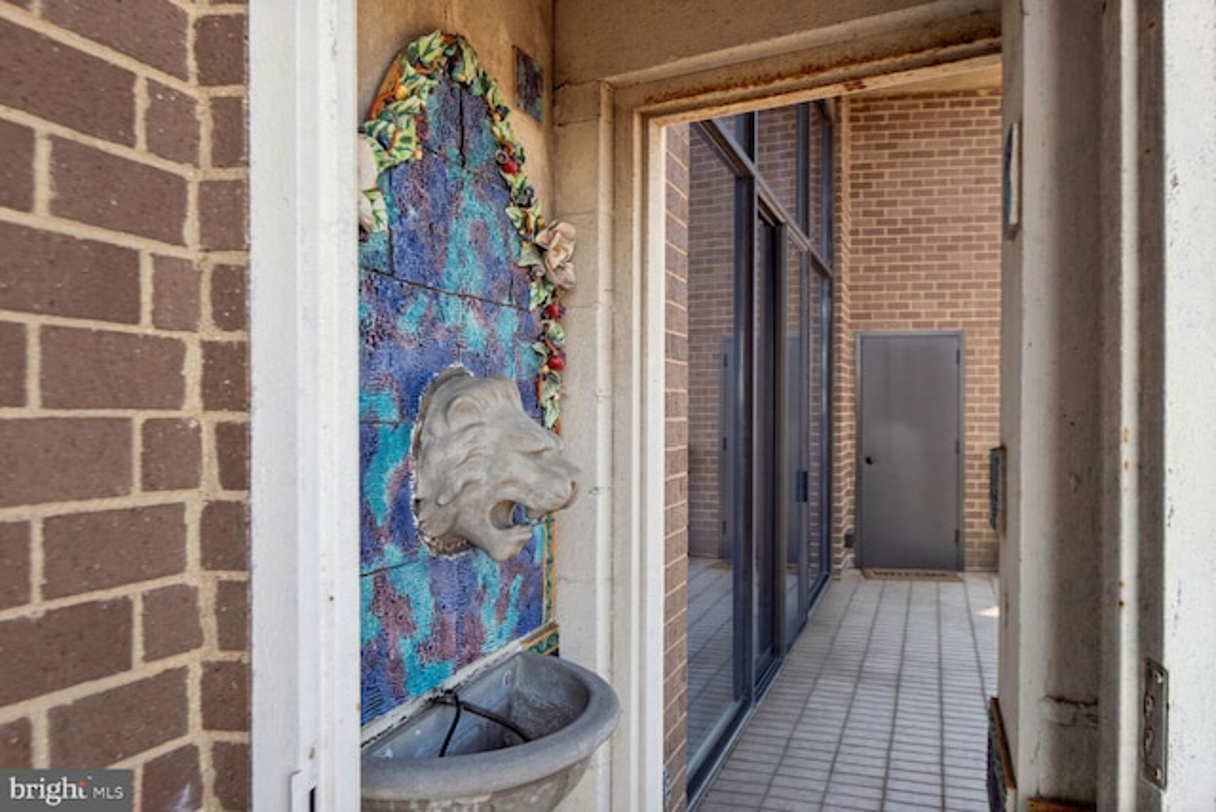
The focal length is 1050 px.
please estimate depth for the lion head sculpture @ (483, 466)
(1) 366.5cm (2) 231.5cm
(2)
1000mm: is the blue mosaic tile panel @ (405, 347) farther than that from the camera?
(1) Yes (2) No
(1)
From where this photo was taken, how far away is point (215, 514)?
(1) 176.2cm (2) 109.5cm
(1)
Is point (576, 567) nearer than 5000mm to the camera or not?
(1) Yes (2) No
(1)
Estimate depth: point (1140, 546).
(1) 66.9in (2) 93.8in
(1)
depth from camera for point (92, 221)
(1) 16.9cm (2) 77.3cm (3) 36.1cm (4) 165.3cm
(4)
